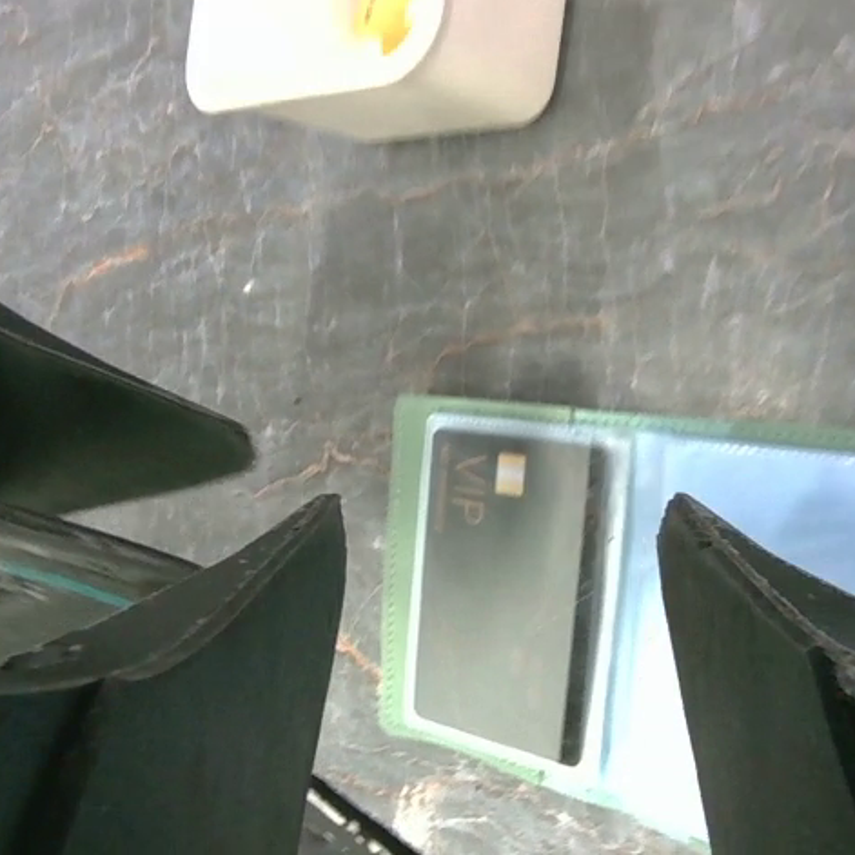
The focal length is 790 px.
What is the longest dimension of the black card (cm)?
8.6 centimetres

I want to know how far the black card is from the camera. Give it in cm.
21.8 centimetres

